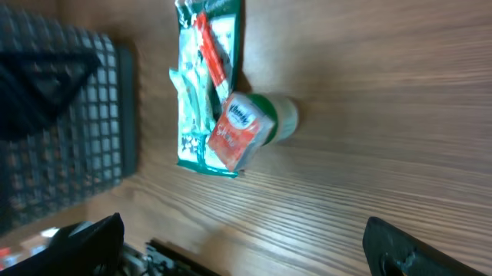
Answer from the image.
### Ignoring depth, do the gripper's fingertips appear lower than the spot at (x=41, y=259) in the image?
no

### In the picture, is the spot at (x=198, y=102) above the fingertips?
yes

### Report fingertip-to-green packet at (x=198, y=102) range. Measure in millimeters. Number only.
332

